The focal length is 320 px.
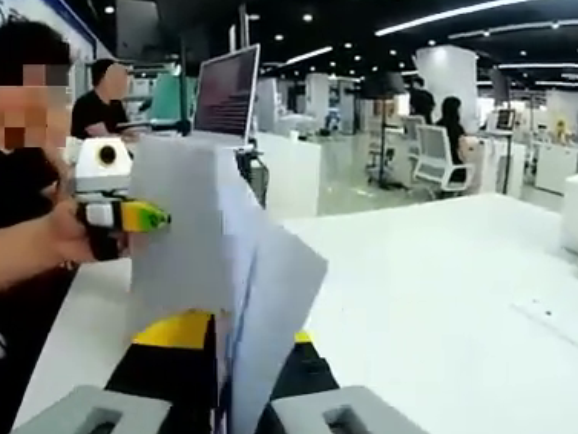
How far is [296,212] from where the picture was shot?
2240mm

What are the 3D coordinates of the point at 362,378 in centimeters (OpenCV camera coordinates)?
(7.7, 15.5, 27.9)

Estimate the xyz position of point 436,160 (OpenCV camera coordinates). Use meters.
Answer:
(1.435, -0.480, 2.851)

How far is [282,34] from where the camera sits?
461.5 cm

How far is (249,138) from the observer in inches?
31.91

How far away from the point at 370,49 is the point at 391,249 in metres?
5.450

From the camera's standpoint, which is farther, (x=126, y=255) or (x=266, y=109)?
(x=266, y=109)

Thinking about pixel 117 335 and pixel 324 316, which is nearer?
pixel 117 335

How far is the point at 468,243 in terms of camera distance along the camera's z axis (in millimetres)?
590

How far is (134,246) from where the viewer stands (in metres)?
0.304

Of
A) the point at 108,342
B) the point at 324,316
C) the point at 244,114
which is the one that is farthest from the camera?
the point at 244,114

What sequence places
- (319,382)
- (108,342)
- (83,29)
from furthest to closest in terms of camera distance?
(83,29), (108,342), (319,382)

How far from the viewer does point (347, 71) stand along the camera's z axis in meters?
4.994

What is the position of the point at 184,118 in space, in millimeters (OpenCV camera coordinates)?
(-527, -500, 1534)

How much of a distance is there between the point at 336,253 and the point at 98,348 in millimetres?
396

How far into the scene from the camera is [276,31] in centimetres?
458.1

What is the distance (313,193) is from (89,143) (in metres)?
1.966

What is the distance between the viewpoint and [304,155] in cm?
214.3

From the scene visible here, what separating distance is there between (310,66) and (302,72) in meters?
0.174

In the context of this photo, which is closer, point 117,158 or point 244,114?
point 117,158

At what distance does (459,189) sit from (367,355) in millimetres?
2931

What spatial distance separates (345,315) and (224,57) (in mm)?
746

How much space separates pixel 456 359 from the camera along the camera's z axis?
291 mm
